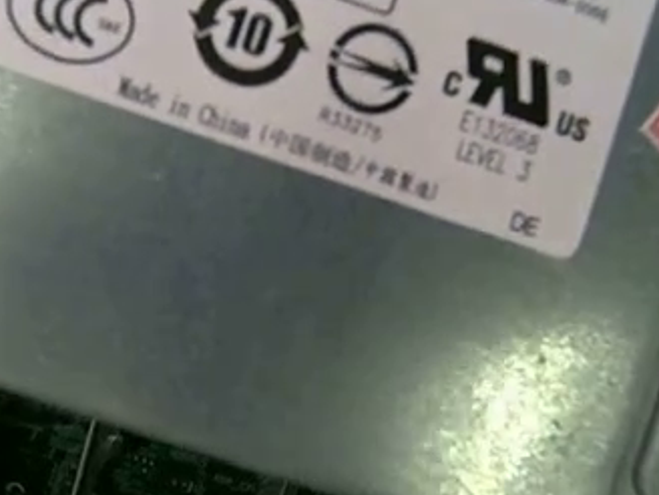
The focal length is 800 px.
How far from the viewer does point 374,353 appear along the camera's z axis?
0.052 meters

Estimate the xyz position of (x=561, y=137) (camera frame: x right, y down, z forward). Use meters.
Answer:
(0.015, -0.007, 0.054)

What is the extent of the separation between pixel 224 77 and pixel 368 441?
0.083 ft

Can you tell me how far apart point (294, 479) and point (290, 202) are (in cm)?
1.8

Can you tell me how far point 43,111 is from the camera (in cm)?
4.9

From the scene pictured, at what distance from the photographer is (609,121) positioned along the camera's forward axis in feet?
0.179

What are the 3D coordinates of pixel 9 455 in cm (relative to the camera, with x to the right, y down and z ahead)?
(-7.7, 5.0, 18.5)

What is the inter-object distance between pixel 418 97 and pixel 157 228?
19 mm

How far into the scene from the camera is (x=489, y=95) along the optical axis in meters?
0.053

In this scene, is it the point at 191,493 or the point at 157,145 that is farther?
the point at 191,493

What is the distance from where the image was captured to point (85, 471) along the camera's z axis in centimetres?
18.7

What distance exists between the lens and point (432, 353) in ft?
0.174

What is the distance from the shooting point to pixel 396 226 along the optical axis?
52 mm

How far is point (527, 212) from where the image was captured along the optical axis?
0.054m

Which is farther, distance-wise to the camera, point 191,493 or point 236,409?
point 191,493

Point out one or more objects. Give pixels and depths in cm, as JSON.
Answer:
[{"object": "white label", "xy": [240, 87], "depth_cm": 5.1}]

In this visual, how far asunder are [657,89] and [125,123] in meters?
0.036
